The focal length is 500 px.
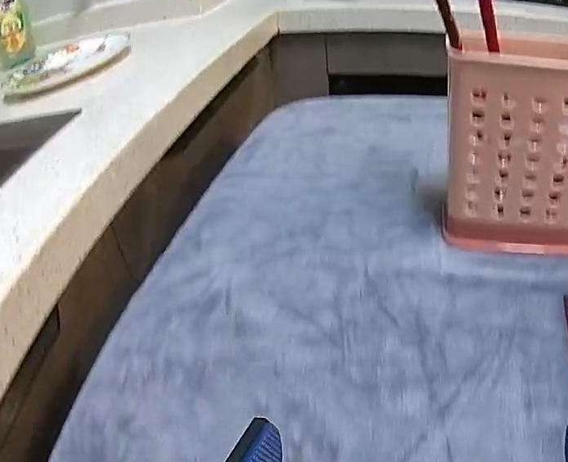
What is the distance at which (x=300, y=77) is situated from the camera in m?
0.843

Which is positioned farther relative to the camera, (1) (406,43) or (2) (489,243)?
(1) (406,43)

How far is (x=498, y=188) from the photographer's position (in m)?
0.314

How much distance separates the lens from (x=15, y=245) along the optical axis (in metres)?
0.320

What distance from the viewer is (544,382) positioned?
9.59 inches

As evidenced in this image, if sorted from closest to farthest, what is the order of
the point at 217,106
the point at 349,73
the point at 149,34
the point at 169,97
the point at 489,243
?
the point at 489,243 < the point at 169,97 < the point at 217,106 < the point at 149,34 < the point at 349,73

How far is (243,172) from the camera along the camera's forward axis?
19.14 inches

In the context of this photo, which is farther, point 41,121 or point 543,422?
point 41,121

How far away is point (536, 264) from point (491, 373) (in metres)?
0.105

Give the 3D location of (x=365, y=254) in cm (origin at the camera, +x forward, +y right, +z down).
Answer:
(35.9, 5.9, 1.7)

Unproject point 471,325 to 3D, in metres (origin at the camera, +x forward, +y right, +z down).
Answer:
(0.288, 0.114, 0.057)

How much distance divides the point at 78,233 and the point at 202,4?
0.586 metres

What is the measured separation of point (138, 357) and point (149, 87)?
0.321m

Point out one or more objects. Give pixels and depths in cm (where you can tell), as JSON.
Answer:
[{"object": "green dish soap bottle", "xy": [10, 10]}, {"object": "blue-grey cloth", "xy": [353, 346], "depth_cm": 29.3}, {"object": "plate", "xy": [67, 63], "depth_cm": 66.6}]

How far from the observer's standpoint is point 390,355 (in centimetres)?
28.2

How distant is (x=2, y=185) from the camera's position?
1.313 ft

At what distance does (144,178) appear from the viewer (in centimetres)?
46.9

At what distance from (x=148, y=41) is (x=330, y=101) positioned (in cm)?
32.0
